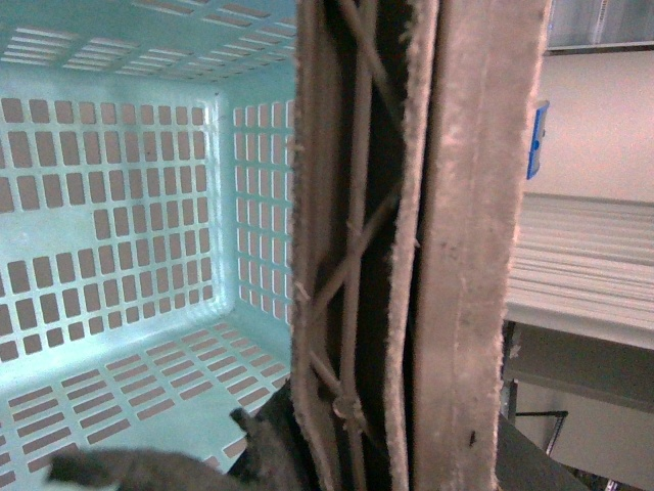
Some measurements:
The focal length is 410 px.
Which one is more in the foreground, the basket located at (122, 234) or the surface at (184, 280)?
the basket located at (122, 234)
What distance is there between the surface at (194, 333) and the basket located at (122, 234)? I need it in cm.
10.6 centimeters
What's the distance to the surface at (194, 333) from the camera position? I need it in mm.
357 millimeters
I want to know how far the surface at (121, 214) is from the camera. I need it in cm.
30.5 centimeters
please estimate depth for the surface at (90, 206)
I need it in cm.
29.0 centimeters
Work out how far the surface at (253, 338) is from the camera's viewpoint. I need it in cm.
35.7 centimeters
